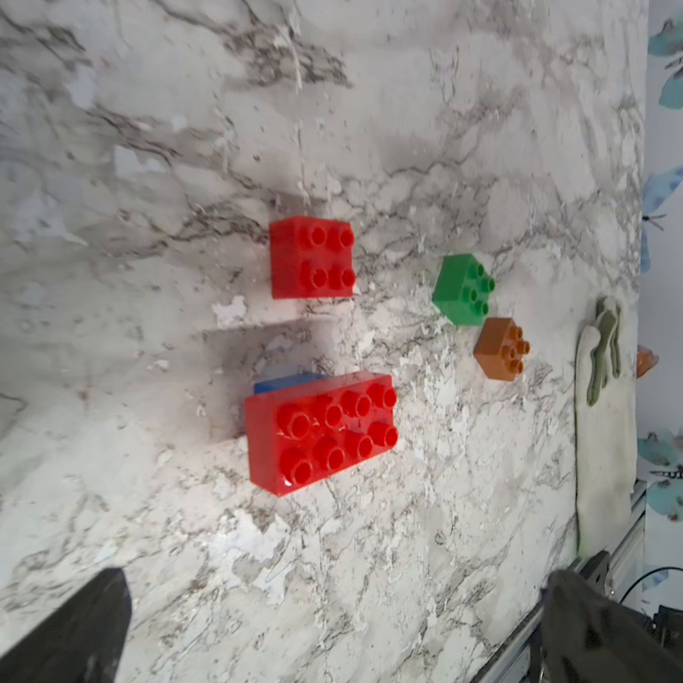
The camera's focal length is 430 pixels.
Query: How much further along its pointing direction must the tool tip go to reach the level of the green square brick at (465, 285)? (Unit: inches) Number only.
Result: 7.4
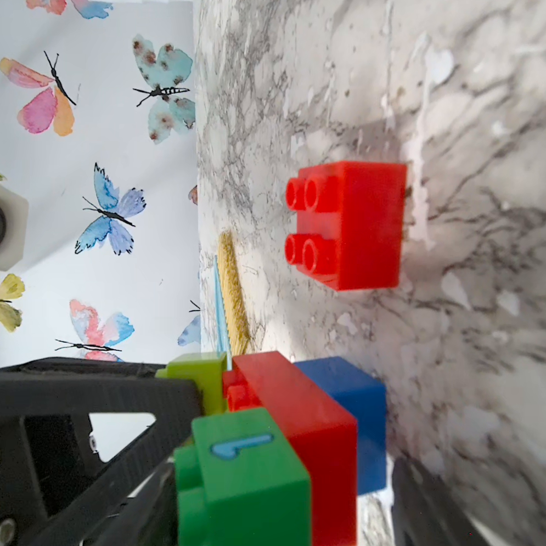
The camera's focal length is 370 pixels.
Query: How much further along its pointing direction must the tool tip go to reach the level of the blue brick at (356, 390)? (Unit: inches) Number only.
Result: 0.8
